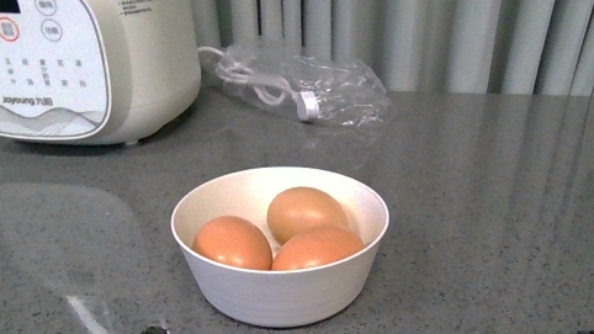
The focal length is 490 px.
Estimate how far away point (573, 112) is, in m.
0.600
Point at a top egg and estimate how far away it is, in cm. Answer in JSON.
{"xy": [301, 208], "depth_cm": 28.6}
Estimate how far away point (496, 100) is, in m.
0.641
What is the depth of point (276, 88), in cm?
57.4
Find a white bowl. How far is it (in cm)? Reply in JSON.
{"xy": [260, 297], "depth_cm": 23.2}
